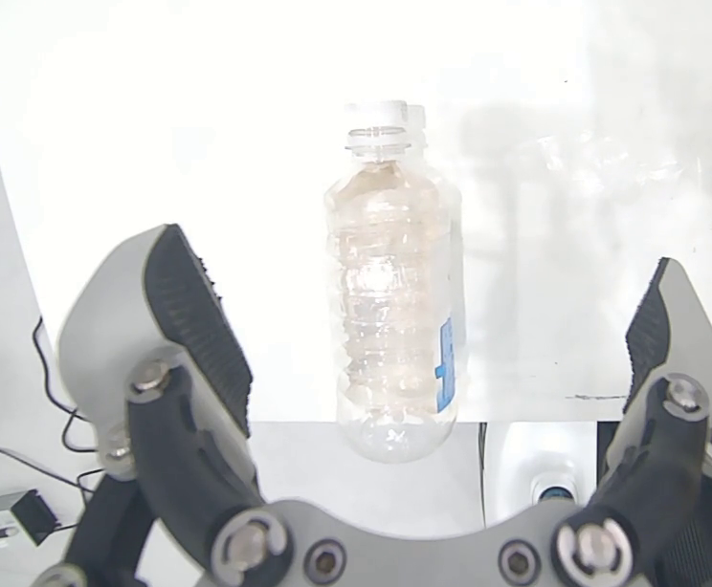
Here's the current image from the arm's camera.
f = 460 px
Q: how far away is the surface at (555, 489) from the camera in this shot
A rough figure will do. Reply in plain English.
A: The distance between the lens and the surface at (555, 489) is 63 cm.
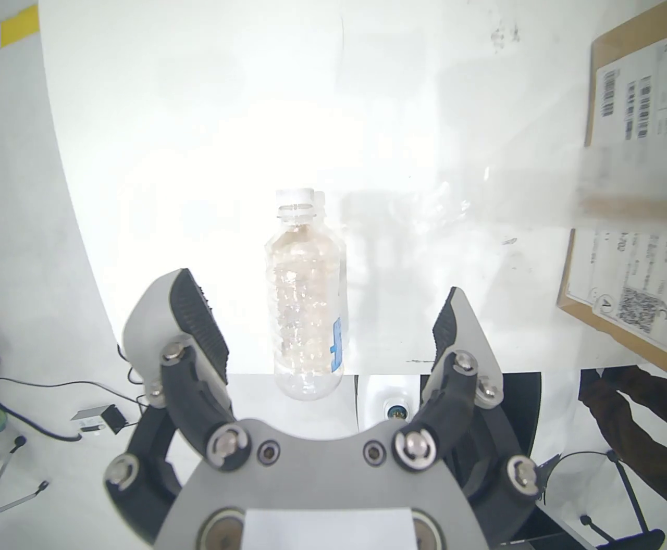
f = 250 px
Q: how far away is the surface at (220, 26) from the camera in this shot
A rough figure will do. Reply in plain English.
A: The distance between the lens and the surface at (220, 26) is 19 cm.
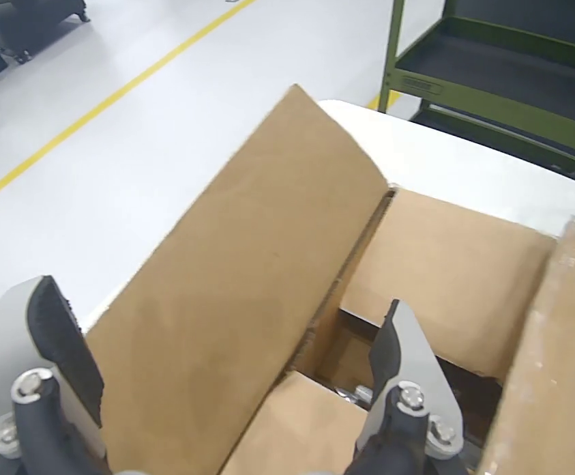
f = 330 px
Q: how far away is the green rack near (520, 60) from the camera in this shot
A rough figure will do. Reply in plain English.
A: The distance between the lens and the green rack near (520, 60) is 103 cm.
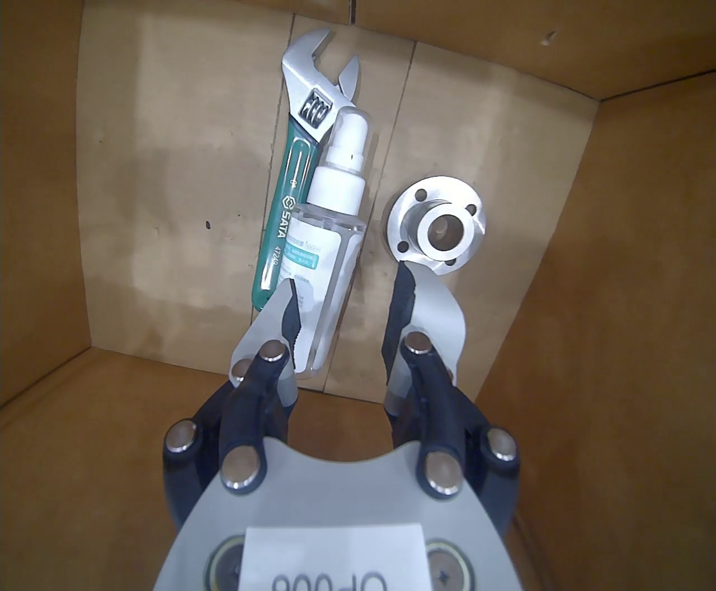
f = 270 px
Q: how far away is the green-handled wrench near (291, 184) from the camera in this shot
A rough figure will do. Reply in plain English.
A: The distance between the lens and the green-handled wrench near (291, 184) is 15 cm.
